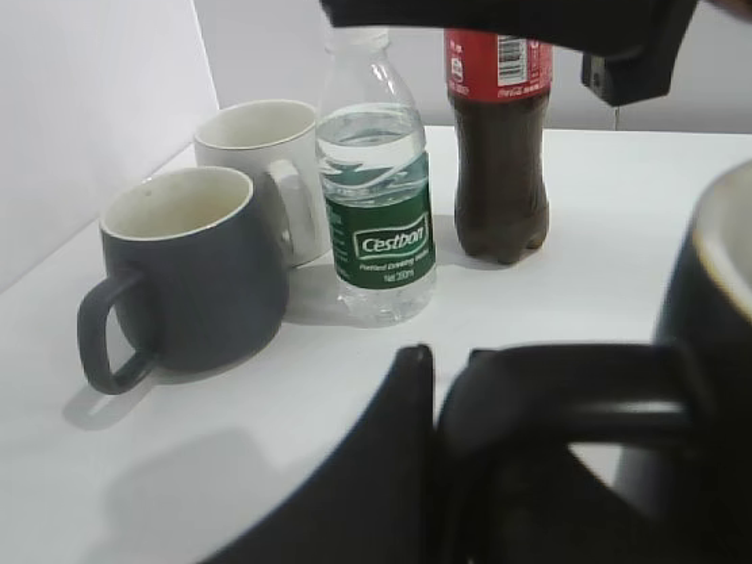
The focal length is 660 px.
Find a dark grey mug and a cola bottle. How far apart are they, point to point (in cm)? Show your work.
Dark grey mug: at (183, 272), depth ≈ 32.7 cm
Cola bottle: at (499, 145), depth ≈ 39.3 cm
Offset across the image ≈ 17.6 cm
Depth offset = 39.3 - 32.7 = 6.6 cm
Straight-line distance = sqrt(offset across the image^2 + depth offset^2) = sqrt(17.6^2 + 6.6^2) = 18.8 cm
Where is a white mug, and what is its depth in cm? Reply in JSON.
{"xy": [264, 164], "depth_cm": 40.6}
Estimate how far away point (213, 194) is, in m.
0.383
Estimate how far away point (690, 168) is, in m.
0.530
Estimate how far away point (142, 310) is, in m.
0.334
